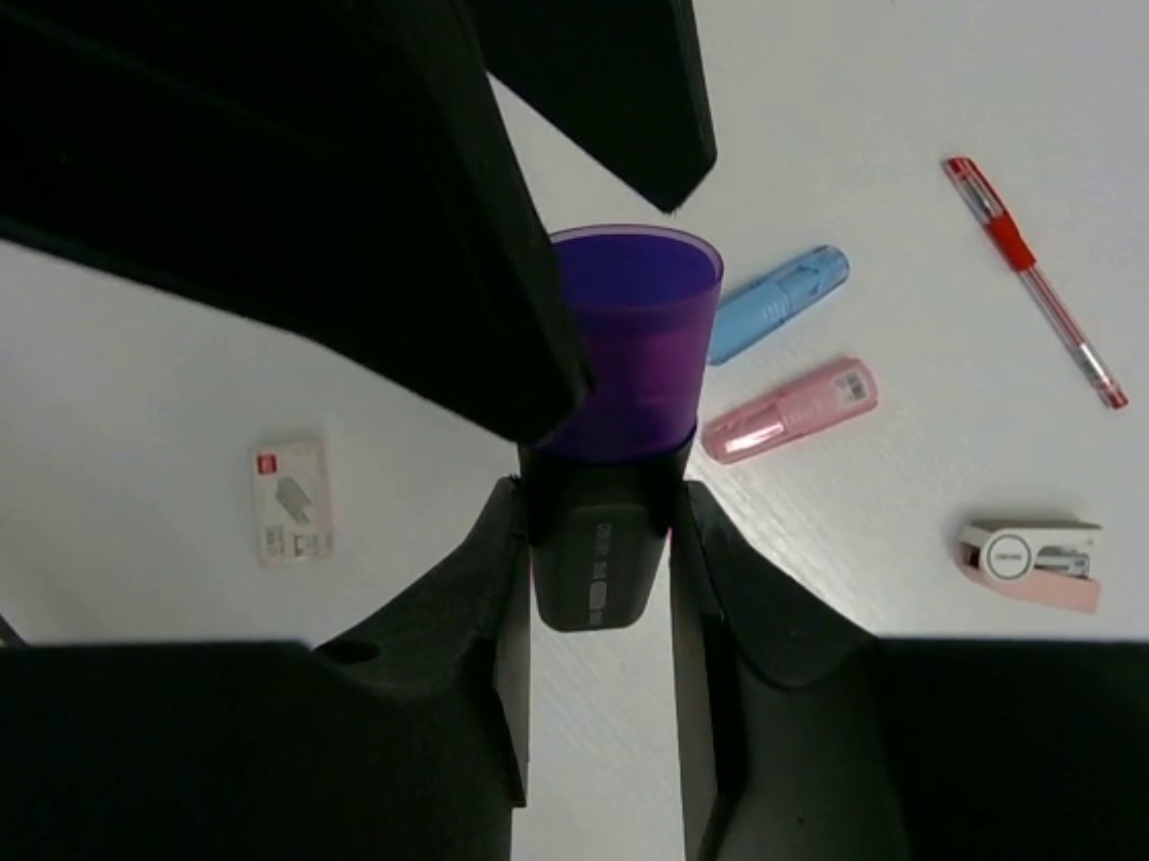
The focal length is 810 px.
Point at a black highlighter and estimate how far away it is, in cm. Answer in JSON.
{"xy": [605, 537], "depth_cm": 12.9}
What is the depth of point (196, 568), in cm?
37.6
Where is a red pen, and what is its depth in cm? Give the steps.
Position in the image: (1034, 280)
Endpoints: (953, 157), (1123, 407)
Span in the image = √((1123 − 953)² + (407 − 157)²) = 302 px
Actual span ≈ 15.0 cm
Depth = focal length × actual span / span in the image = 810 × 15.0 / 302 = 40.2 cm
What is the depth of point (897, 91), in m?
0.41
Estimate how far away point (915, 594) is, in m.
0.39
